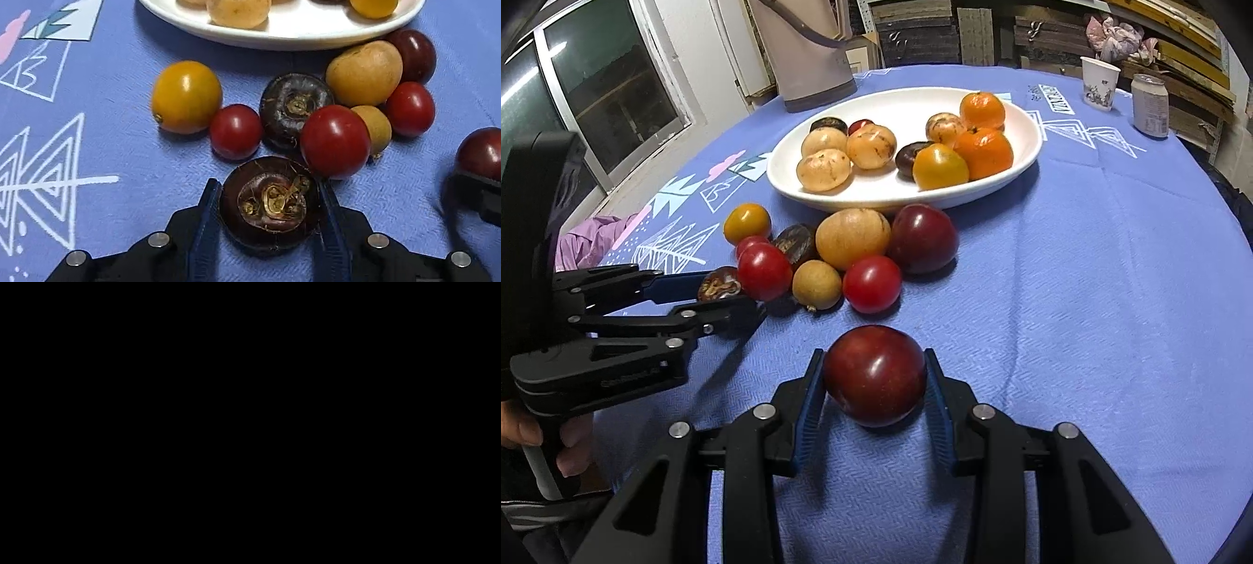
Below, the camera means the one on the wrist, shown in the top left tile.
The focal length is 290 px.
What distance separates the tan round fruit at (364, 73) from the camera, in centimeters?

14.0 cm

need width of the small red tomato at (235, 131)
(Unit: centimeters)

2.6 cm

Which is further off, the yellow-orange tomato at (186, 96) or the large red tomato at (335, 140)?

the yellow-orange tomato

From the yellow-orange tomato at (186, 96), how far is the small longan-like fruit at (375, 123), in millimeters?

94 mm

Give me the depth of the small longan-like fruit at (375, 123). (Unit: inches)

5.4 in

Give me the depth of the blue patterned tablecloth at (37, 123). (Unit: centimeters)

15.4 cm

